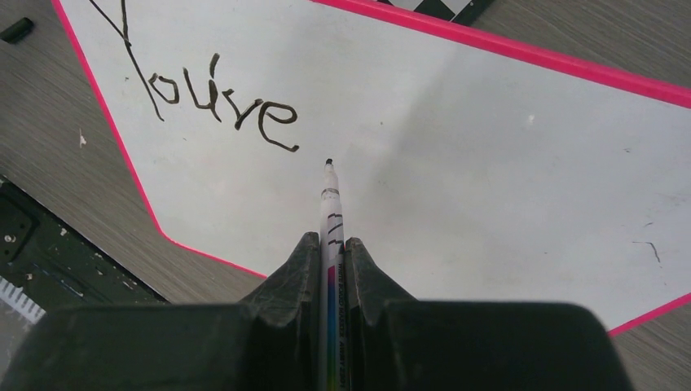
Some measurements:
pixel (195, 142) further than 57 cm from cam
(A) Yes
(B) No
(B) No

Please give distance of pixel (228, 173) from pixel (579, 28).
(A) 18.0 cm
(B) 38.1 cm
(B) 38.1 cm

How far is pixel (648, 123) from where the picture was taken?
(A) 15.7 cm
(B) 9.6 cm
(A) 15.7 cm

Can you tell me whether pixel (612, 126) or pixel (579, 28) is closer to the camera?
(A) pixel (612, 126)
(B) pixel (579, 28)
(A) pixel (612, 126)

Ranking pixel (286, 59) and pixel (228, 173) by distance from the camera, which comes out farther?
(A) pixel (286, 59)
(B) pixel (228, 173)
(B) pixel (228, 173)

